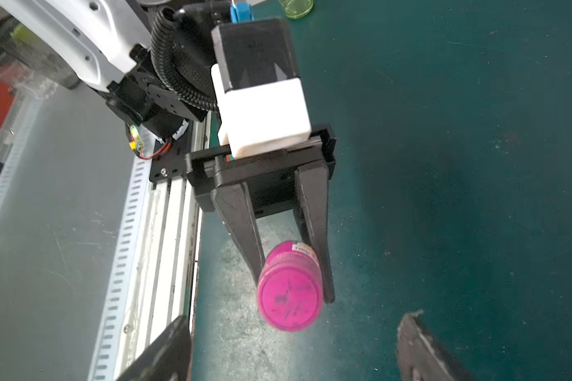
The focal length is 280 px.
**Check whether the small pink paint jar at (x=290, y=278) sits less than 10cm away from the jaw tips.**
Yes.

